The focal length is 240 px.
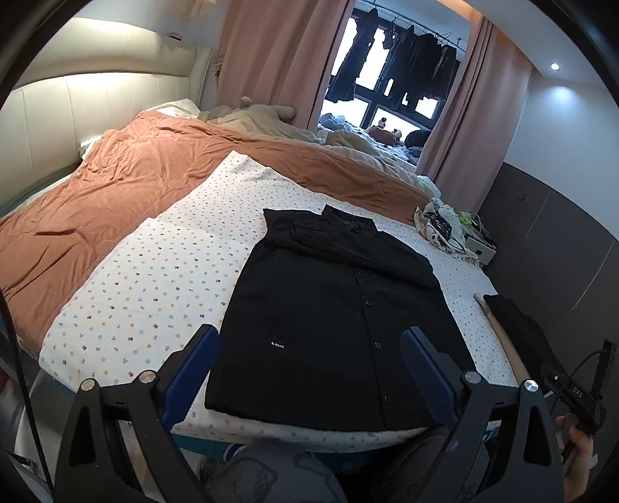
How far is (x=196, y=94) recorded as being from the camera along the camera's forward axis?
1329 mm

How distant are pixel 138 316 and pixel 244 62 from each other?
74.88 inches

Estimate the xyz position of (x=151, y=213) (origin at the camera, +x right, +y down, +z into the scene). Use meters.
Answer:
(-0.402, -0.121, 0.504)

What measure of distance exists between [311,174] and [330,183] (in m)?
0.09

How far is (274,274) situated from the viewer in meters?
0.46

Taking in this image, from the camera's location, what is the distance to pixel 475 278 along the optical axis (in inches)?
31.78

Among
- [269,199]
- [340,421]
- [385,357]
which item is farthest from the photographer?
[269,199]

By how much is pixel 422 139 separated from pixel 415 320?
211.0 cm

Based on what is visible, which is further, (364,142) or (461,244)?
(364,142)

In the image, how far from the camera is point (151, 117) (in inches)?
31.92

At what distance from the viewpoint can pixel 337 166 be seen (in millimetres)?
979

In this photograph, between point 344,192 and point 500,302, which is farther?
point 344,192

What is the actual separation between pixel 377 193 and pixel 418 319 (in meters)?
0.72

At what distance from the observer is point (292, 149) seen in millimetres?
947

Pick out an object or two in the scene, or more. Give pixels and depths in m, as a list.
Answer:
- black shirt (333, 321): 0.402 m
- dotted sheet (155, 279): 0.351 m

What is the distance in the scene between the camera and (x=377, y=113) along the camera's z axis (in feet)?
7.46

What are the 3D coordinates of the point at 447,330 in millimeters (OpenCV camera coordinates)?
(327, 164, 469)

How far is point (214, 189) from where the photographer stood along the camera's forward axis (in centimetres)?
72.0
